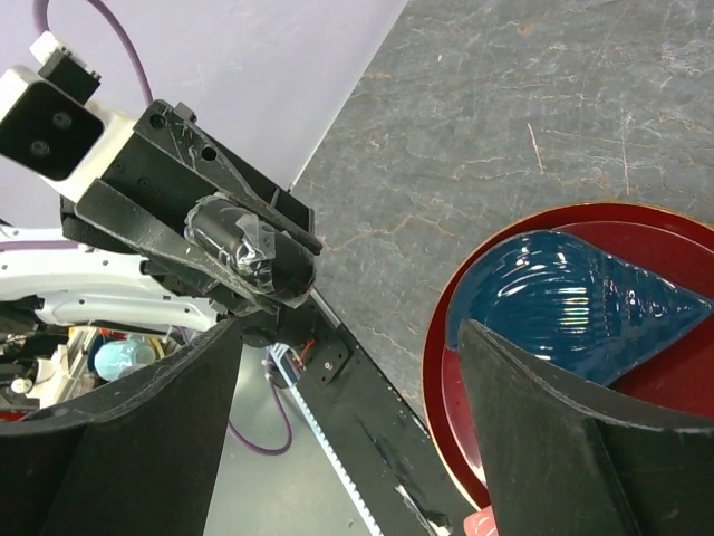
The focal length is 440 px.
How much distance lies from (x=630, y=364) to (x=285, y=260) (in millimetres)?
300

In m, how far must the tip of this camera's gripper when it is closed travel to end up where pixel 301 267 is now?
0.033

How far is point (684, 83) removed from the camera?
0.392 meters

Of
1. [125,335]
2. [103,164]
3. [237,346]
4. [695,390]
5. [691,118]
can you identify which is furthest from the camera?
[125,335]

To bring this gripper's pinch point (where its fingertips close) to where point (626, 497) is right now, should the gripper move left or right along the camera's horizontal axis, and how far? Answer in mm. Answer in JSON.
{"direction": "right", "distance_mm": 40}

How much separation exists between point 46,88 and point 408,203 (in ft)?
1.428

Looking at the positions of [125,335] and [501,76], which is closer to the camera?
[501,76]

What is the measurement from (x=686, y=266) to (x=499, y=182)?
0.669ft

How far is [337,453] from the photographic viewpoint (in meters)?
0.539

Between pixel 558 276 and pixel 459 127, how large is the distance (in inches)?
10.18

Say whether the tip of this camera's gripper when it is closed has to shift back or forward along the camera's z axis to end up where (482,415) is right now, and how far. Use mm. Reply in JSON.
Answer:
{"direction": "back", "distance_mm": 27}

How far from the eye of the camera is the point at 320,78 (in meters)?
0.780

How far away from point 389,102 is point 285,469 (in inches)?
21.82

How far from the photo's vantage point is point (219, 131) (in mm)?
739

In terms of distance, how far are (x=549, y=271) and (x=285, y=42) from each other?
576 mm

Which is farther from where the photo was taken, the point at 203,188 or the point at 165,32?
the point at 165,32

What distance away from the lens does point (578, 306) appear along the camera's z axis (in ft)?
1.230

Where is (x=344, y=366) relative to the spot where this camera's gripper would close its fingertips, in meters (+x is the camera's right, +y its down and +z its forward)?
(-0.012, 0.107, 0.424)

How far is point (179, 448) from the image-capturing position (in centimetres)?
9.5

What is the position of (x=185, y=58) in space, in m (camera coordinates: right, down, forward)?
(-0.257, -0.319, 0.657)

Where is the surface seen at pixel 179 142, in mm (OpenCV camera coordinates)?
(-89, -64, 219)

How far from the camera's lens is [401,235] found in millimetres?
575

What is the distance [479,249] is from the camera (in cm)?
45.5

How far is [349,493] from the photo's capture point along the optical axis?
511 mm

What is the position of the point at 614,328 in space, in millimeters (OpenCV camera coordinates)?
(212, 49, 354)

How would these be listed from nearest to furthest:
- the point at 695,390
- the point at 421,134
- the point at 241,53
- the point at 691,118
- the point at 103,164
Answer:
the point at 103,164 → the point at 695,390 → the point at 691,118 → the point at 421,134 → the point at 241,53

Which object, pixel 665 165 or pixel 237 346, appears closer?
pixel 237 346
